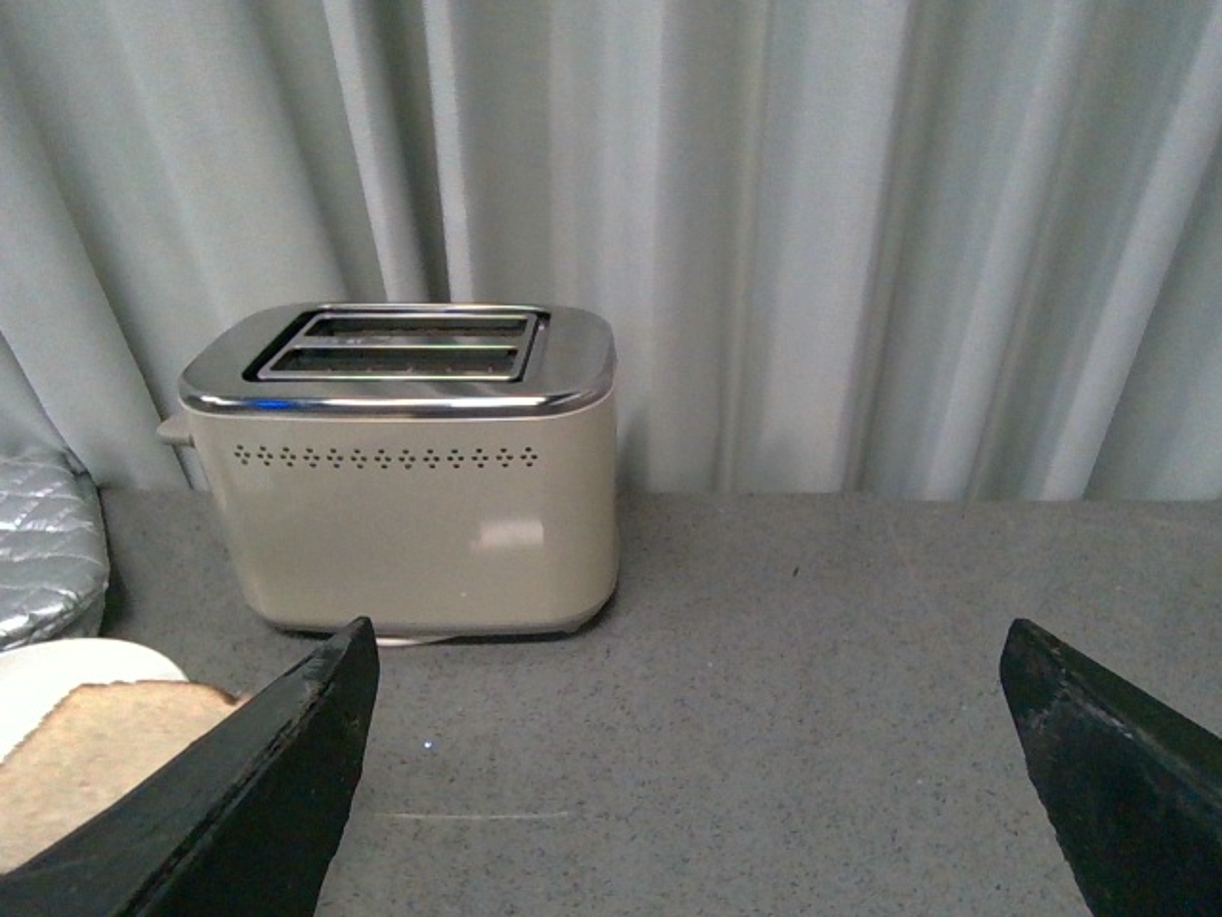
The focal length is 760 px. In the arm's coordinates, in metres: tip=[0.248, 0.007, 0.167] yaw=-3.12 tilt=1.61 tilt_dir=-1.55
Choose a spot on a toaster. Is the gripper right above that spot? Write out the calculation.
Toaster: at (409, 459)
Spot straight below the gripper: below the image
Error right in the image ≈ -0.124 m
Error up in the image ≈ 0.295 m
Image right, in the arm's axes = (cos(yaw), sin(yaw)) = (cos(-3.12), sin(-3.12)) = (-1.000, -0.022)
Image up, in the arm's axes = (-sin(yaw), cos(yaw)) = (0.022, -1.000)
Move = error right × image right + error up × image up = -0.124 × (-1.000, -0.022) + 0.295 × (0.022, -1.000) = (0.130, -0.292) m
Target = tip + move = (0.248, 0.007) + (0.130, -0.292) = (0.378, -0.285) m
Distance to move = √(0.130² + (-0.292)²) = 0.320 m
Lined up (within 0.02 m)? 0.320 ≥ 0.02, so no
